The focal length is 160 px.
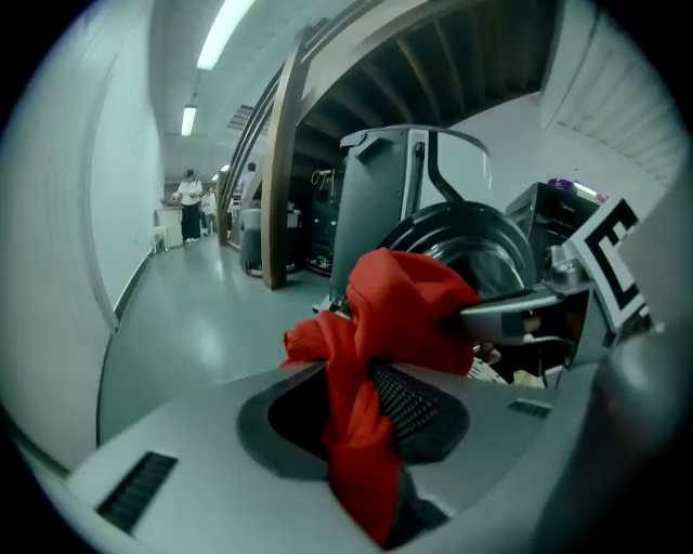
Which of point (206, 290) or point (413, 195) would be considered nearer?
point (413, 195)

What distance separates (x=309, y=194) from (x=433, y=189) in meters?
1.355

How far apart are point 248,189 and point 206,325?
4.920ft

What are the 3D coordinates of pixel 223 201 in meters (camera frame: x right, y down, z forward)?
(-1.932, -1.219, 2.062)

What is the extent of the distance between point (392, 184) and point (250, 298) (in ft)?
3.830

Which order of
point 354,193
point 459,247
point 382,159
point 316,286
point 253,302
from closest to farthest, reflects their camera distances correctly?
1. point 459,247
2. point 382,159
3. point 354,193
4. point 253,302
5. point 316,286

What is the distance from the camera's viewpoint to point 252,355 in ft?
2.178

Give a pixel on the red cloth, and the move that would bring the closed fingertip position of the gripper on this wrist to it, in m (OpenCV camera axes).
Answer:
(349, 379), offset (-0.007, 0.002, -0.028)

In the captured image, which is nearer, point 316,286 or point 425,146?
point 425,146

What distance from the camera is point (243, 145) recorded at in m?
1.336

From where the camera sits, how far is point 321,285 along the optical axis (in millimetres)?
1428

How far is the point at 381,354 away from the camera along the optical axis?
0.093m

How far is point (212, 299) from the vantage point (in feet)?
3.365

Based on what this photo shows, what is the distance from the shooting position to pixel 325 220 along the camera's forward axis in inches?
59.37

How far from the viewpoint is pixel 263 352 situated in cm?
69.3

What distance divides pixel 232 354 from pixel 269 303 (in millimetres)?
477

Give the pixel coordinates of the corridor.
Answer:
(193, 298)

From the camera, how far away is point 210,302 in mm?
984

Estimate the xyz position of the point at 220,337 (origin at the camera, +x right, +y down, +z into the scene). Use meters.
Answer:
(-0.678, 0.311, 0.720)
